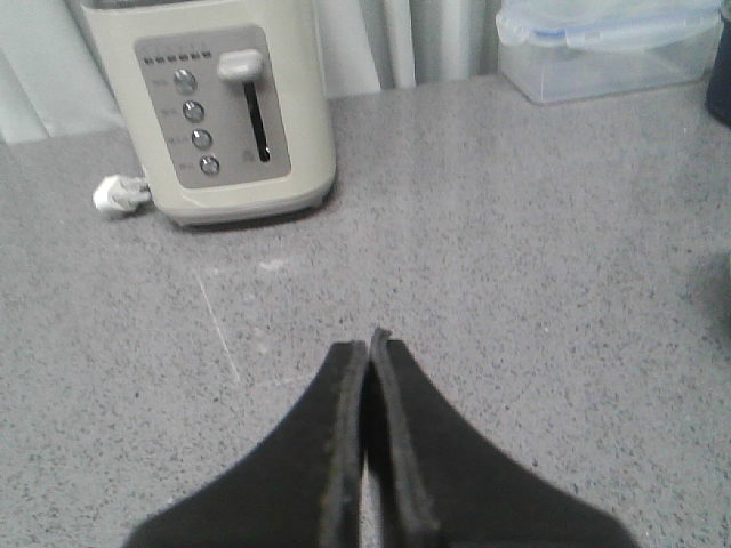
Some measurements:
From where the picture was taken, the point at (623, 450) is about 0.27 m away.
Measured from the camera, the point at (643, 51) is 0.55 m away.
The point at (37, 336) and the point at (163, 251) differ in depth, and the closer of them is the point at (37, 336).
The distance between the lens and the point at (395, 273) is 0.39 m.
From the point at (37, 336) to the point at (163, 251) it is 0.10 m.
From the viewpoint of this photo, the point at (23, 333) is 0.38 m away.
